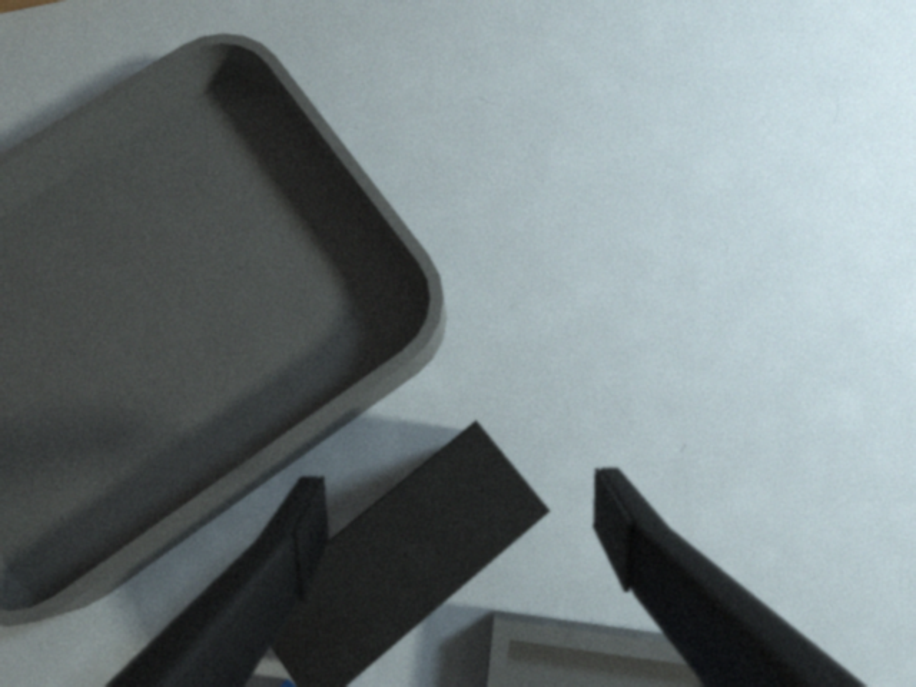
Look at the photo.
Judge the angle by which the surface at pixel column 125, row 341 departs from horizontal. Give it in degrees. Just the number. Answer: 0
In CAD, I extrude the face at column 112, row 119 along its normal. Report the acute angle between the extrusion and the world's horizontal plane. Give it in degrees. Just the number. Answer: 0
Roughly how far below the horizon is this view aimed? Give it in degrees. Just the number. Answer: 76
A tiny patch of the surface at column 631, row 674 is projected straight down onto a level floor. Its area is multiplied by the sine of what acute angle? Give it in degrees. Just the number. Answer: 90
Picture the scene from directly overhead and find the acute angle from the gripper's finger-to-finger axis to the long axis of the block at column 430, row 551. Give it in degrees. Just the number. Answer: 37
